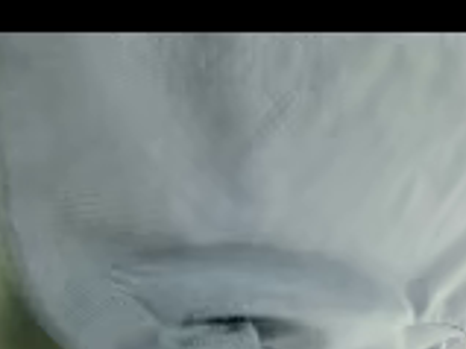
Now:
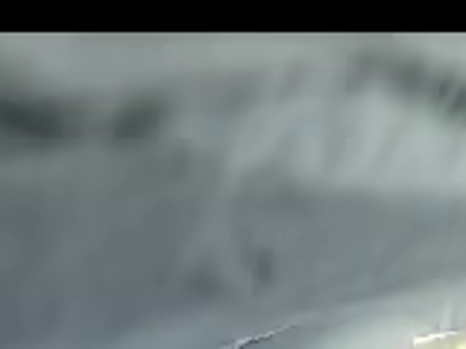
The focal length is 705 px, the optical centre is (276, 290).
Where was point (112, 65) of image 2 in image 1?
out of view
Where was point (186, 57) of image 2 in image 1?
out of view
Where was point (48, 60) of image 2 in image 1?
out of view
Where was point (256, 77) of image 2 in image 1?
out of view
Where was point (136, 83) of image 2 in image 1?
out of view
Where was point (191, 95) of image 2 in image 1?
out of view
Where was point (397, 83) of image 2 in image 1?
out of view
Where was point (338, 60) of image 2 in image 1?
out of view
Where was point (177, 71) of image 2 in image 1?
out of view
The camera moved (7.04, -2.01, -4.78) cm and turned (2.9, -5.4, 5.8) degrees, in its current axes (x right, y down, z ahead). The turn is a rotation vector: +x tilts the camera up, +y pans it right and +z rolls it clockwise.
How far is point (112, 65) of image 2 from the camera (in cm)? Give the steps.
In image 1: out of view, so can't triangulate
Depth ≈ 19.6 cm
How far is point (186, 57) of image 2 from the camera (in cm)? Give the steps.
In image 1: out of view, so can't triangulate
Depth ≈ 21.3 cm
